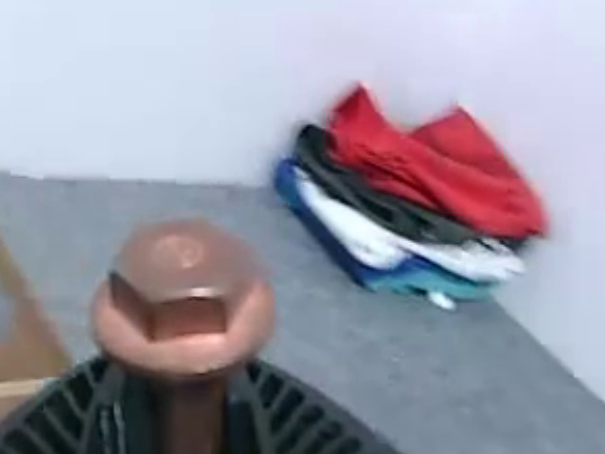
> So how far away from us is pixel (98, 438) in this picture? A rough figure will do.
109 mm
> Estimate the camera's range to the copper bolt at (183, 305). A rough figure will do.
98 mm
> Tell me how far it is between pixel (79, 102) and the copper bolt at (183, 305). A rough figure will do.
550 mm
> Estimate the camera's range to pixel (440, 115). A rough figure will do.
864 mm
